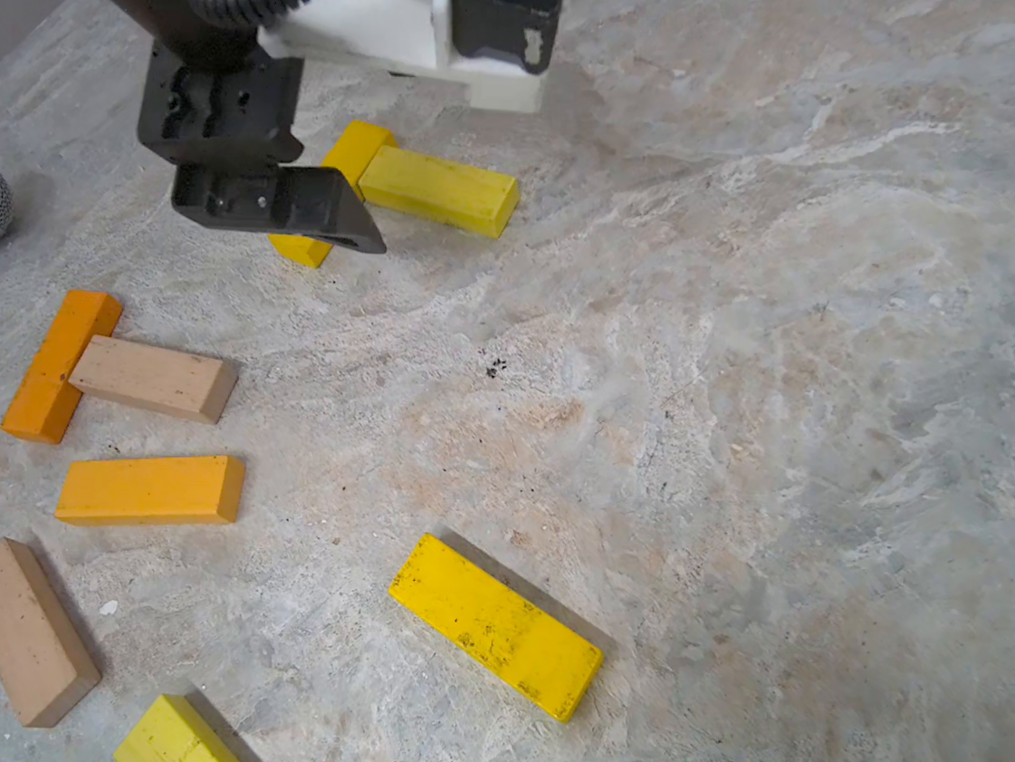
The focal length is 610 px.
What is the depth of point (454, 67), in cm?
21.2
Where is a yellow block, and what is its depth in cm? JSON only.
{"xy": [528, 649], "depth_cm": 24.6}
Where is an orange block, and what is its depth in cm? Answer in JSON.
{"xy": [39, 414], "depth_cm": 34.1}
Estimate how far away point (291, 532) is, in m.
0.301
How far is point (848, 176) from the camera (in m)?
0.316
